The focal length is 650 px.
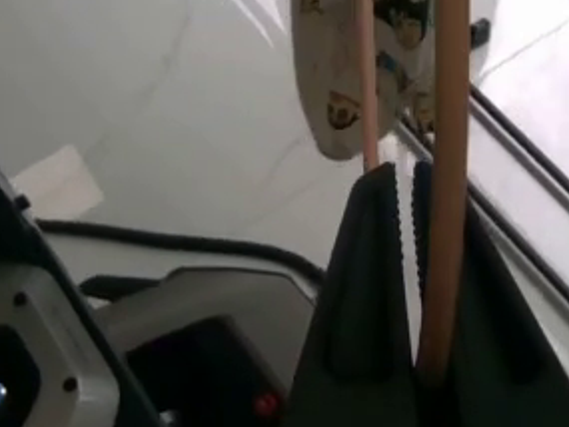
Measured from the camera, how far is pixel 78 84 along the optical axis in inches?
50.90

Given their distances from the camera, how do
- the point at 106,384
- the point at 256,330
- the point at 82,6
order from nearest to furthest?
the point at 106,384 → the point at 256,330 → the point at 82,6

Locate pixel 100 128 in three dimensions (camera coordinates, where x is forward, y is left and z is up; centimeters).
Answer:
(124.7, 34.0, 16.0)

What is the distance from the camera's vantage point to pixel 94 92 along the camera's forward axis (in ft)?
4.200

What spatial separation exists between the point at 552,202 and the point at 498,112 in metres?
0.200

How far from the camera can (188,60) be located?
1295 millimetres

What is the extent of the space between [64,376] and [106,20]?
44.47 inches

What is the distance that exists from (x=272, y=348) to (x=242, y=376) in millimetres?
49

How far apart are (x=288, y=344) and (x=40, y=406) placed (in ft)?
1.564

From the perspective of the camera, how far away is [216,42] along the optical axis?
1.315 m

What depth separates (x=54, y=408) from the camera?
347 mm

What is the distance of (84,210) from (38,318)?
83.7 centimetres

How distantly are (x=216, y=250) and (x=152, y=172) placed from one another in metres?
0.200

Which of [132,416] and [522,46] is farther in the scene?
[522,46]

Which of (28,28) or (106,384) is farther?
(28,28)

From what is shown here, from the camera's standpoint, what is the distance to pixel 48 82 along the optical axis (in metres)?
1.302

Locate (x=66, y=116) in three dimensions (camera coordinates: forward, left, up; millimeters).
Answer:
(1265, 408, 185)

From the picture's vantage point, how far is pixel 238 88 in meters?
1.258

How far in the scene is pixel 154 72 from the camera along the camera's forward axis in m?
1.287

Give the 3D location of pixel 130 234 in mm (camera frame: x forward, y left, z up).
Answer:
(1152, 262, -36)

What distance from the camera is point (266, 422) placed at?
2.516ft

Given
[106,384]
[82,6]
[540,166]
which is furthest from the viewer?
[82,6]
